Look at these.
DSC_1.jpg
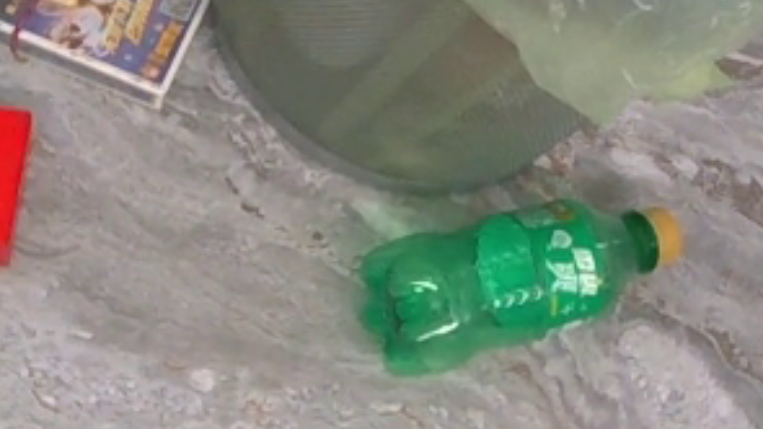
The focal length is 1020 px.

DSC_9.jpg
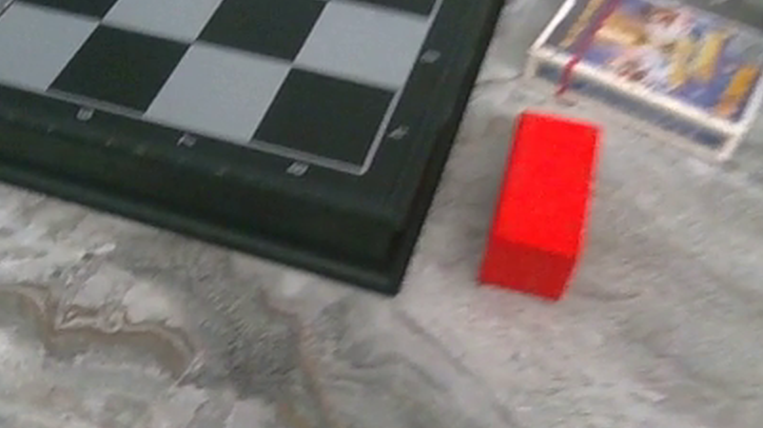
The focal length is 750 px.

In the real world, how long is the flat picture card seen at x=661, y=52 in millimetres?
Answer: 90mm
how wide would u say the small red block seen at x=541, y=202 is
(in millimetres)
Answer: 30mm
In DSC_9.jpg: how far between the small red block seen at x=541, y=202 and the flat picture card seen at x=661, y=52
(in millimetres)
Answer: 110mm
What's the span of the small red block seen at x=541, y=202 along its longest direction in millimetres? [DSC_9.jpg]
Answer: 66mm
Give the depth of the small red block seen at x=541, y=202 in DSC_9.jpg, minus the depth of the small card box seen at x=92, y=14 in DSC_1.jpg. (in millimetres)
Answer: -222mm
